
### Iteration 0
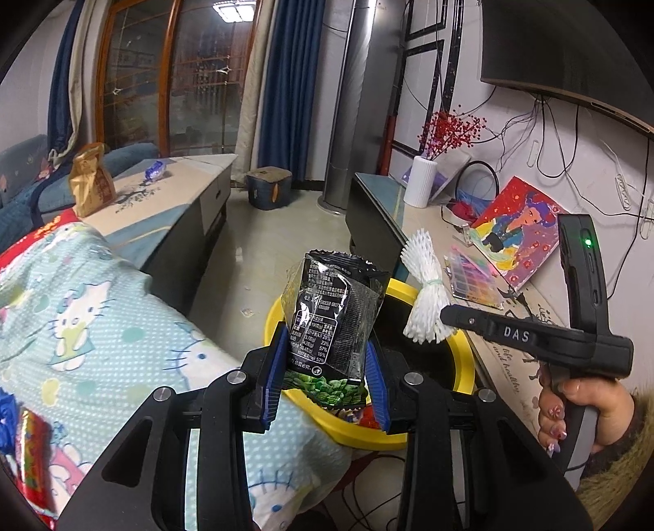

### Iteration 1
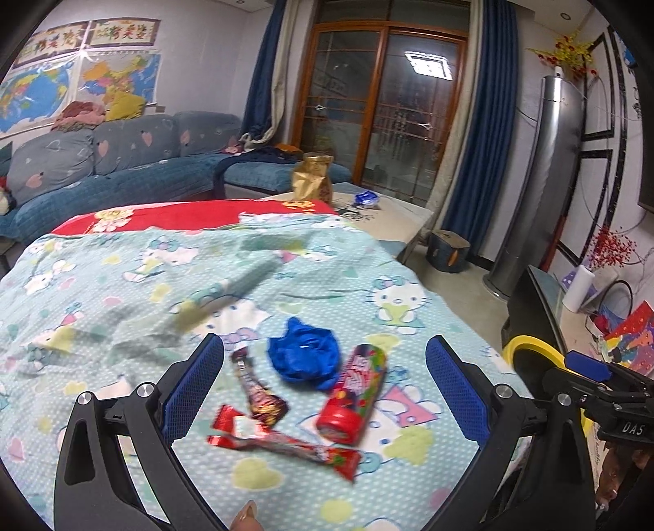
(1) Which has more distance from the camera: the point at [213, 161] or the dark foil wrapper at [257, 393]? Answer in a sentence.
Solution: That's the point at [213, 161].
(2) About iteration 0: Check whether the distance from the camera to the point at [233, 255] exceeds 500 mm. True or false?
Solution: true
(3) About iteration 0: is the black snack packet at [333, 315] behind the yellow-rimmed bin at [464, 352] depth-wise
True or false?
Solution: false
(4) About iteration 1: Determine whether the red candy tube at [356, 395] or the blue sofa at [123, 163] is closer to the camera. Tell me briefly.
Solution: The red candy tube.
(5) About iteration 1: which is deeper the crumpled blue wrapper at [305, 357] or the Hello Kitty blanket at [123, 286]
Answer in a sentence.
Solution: The Hello Kitty blanket is farther.
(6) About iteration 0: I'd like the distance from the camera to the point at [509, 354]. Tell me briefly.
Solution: Depth: 380 mm.
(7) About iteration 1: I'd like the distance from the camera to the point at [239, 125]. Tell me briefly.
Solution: Estimated at 2633 mm.
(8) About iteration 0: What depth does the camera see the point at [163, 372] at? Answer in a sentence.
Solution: It's about 160 mm away.
